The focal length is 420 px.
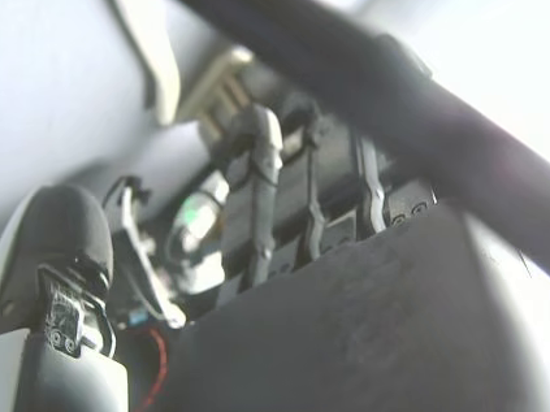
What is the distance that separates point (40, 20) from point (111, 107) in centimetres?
13.5

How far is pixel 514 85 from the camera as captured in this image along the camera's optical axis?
43.0 centimetres

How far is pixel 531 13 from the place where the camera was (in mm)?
377

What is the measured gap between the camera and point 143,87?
359 millimetres

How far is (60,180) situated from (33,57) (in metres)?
0.223

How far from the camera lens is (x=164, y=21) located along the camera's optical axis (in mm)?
288

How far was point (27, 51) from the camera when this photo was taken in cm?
24.4

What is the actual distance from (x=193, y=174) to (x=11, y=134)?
16.21 inches

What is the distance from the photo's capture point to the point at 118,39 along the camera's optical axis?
0.919 ft

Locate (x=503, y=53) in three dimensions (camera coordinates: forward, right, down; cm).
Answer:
(41.5, 22.3, -14.9)

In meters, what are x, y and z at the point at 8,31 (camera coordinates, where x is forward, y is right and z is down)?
(0.222, -0.147, -0.096)

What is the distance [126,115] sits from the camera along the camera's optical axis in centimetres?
38.9

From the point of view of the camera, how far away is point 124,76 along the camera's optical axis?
0.326 meters

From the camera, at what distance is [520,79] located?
42.3cm

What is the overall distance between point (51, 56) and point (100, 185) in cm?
28.8

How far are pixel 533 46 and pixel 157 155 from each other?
16.83 inches

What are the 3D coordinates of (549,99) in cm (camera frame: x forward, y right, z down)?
(42.0, 26.9, -10.5)

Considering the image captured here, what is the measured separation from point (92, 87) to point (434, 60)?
346mm
